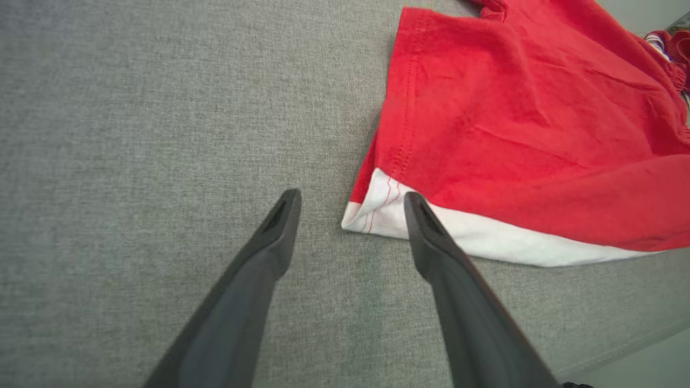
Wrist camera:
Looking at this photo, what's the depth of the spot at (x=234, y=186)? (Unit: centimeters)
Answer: 10.9 centimeters or so.
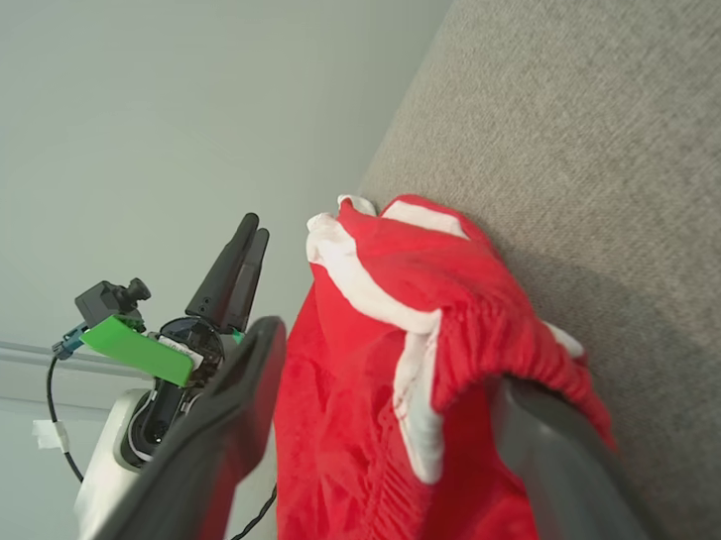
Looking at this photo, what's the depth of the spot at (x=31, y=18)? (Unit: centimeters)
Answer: 54.4 centimeters or so.
